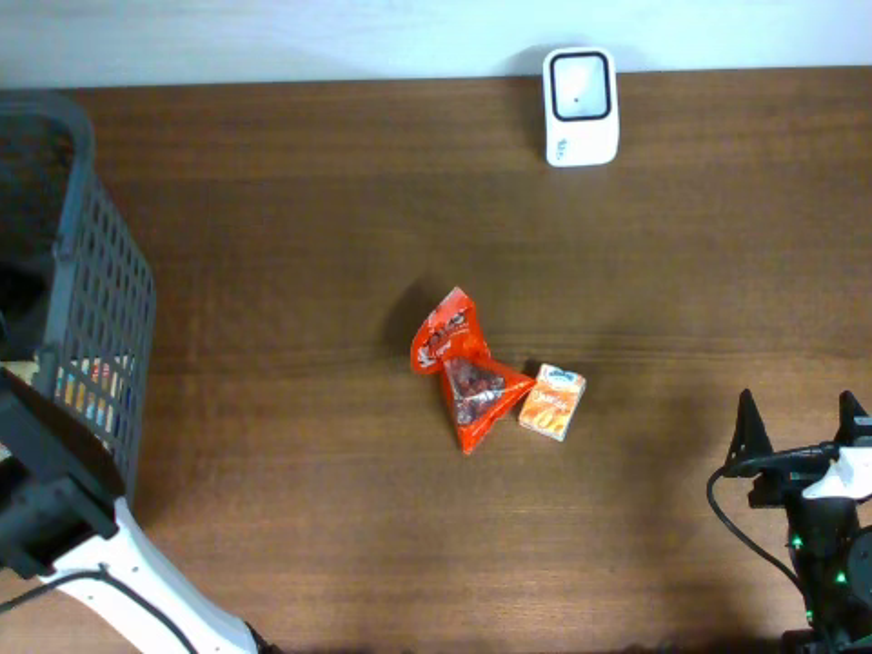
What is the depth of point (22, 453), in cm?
50.6
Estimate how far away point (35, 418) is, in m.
0.501
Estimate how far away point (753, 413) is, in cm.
73.4
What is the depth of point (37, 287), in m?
0.800
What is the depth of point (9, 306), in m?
0.761
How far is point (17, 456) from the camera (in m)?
0.505
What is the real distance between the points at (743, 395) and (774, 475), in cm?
8.9
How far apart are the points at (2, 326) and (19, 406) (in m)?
0.321
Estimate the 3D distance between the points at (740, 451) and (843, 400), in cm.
11.3
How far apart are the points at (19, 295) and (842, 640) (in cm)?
76.8
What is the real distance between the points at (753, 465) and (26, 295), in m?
0.681
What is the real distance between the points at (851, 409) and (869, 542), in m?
0.182
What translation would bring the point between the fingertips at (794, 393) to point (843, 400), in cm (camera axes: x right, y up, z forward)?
4.7, -0.7, 0.3
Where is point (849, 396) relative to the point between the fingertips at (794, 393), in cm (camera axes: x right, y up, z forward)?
4.8, -0.3, -0.6
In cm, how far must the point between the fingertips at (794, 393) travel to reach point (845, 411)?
5.1
